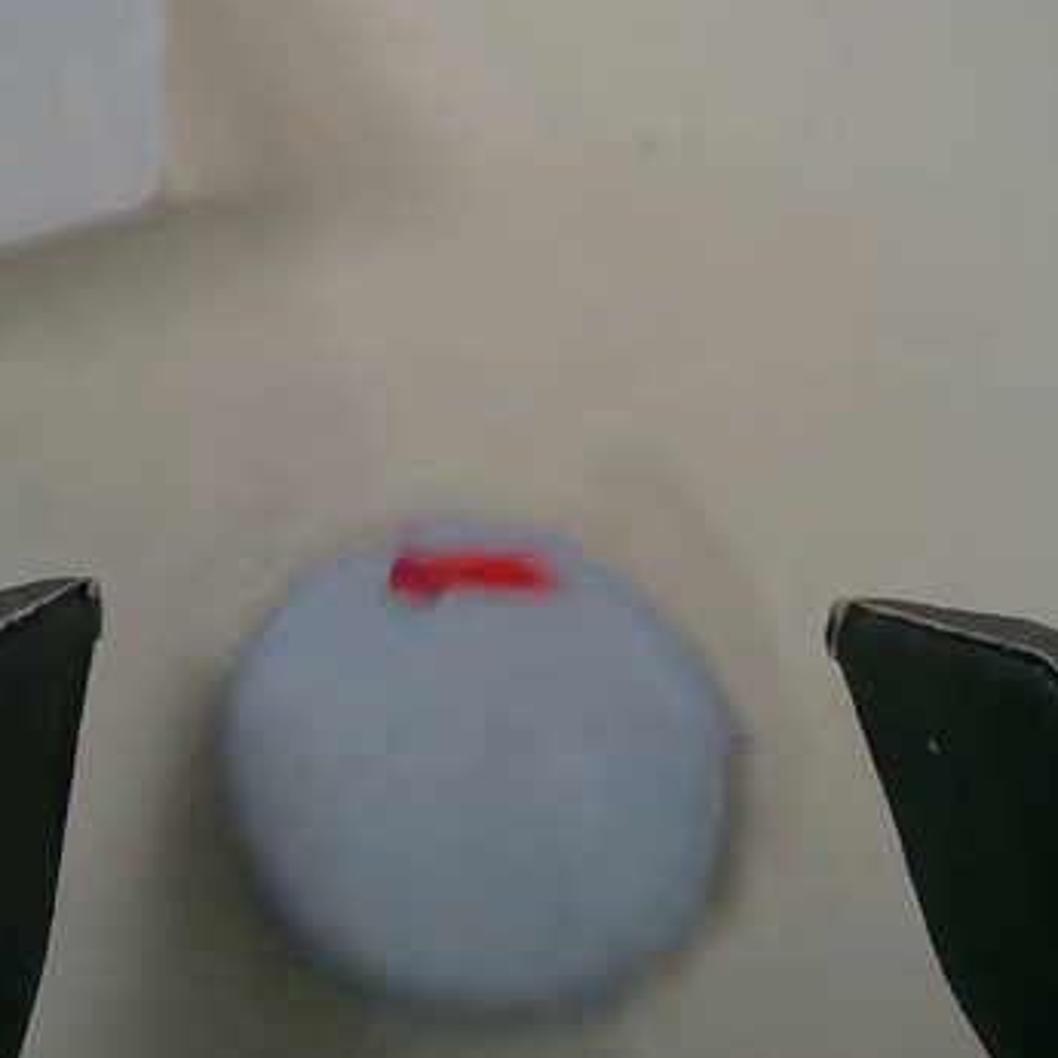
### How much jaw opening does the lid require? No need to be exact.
5 centimeters

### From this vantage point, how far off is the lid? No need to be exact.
12 centimeters

